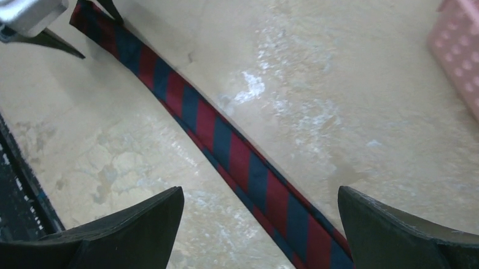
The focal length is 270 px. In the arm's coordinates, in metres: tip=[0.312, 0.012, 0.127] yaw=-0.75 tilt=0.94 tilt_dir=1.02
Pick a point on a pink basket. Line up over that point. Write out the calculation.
Pink basket: at (473, 35)
Where the gripper would land: (290, 183)
Gap right in the picture ≈ 0.138 m
Gap up in the picture ≈ 0.101 m
Picture right, in the arm's axes = (cos(yaw), sin(yaw)) = (cos(-0.75), sin(-0.75)) = (0.732, -0.682)
Picture up, in the arm's axes = (-sin(yaw), cos(yaw)) = (0.682, 0.732)
Move = gap right × picture right + gap up × picture up = 0.138 × (0.732, -0.682) + 0.101 × (0.682, 0.732) = (0.170, -0.020) m
Target = tip + move = (0.312, 0.012) + (0.170, -0.020) = (0.482, -0.008) m
Distance to move = √(0.170² + (-0.020)²) = 0.171 m
Lined up already (within 0.02 m)? 0.171 ≥ 0.02, so no
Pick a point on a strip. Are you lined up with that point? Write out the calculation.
Strip: at (312, 244)
Where the gripper would land: (290, 183)
Gap right in the picture ≈ 0.019 m
Gap up in the picture ≈ -0.054 m
Picture right, in the arm's axes = (cos(yaw), sin(yaw)) = (cos(-0.75), sin(-0.75)) = (0.732, -0.682)
Picture up, in the arm's axes = (-sin(yaw), cos(yaw)) = (0.682, 0.732)
Move = gap right × picture right + gap up × picture up = 0.019 × (0.732, -0.682) + (-0.054) × (0.682, 0.732) = (-0.023, -0.052) m
Target = tip + move = (0.312, 0.012) + (-0.023, -0.052) = (0.289, -0.040) m
Distance to move = √((-0.023)² + (-0.052)²) = 0.057 m
Lined up (within 0.02 m)? 0.057 ≥ 0.02, so no
